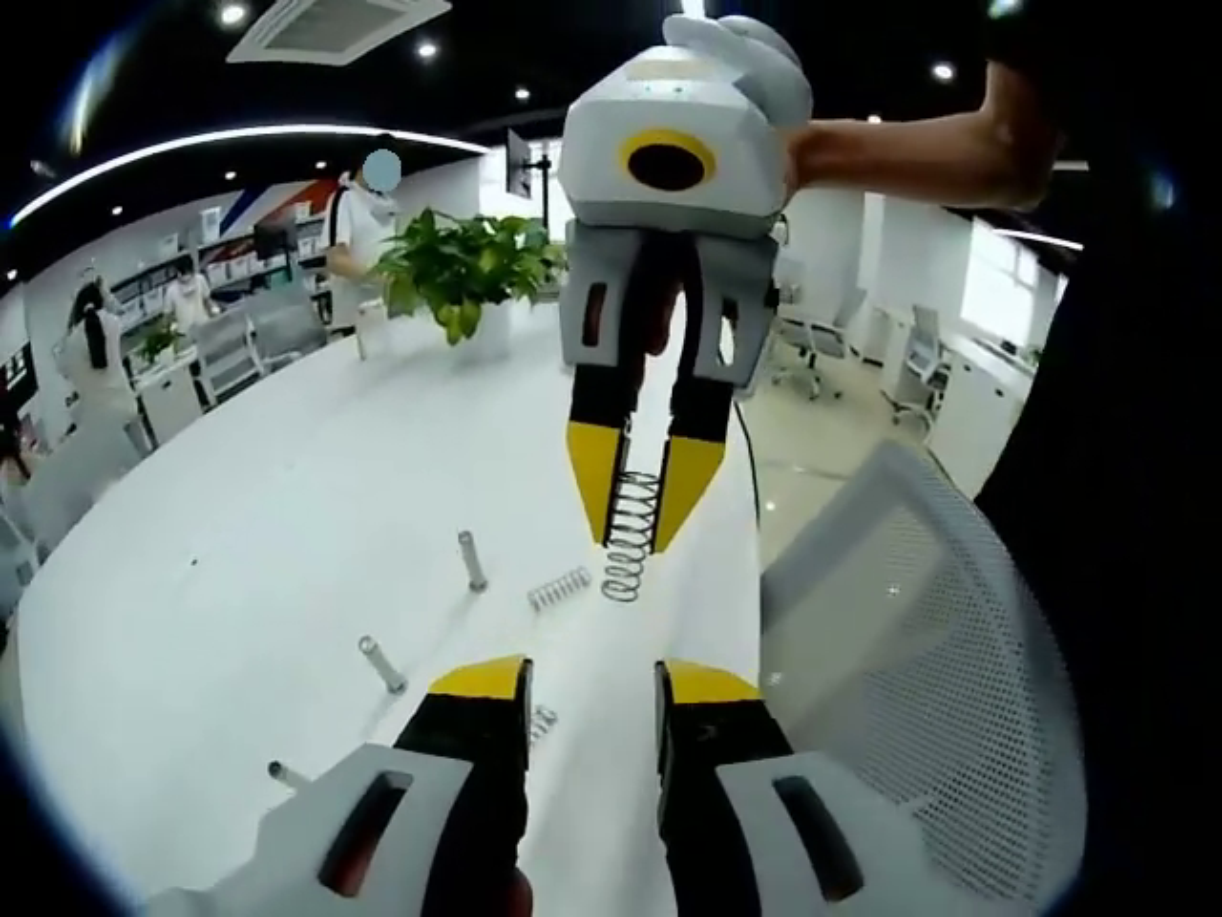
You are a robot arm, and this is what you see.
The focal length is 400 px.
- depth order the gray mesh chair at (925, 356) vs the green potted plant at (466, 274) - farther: The gray mesh chair
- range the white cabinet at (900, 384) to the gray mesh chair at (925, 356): 39.5 centimeters
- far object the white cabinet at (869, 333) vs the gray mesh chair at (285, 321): The white cabinet
